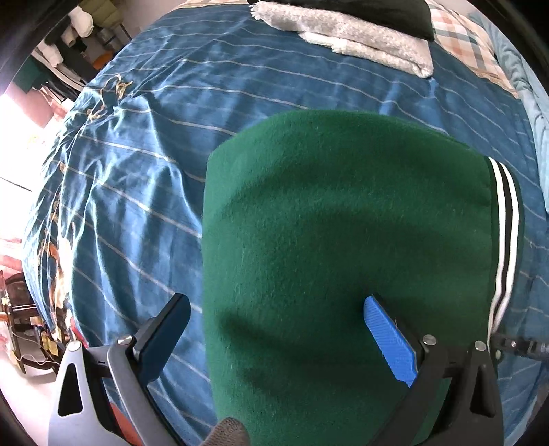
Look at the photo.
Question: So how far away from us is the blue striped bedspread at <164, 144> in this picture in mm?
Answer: 228 mm

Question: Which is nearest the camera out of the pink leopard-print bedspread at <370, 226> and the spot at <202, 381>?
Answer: not visible

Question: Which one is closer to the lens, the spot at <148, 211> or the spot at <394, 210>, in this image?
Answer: the spot at <394, 210>

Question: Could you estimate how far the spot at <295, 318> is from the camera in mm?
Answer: 104 mm

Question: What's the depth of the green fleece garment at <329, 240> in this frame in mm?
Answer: 110 mm

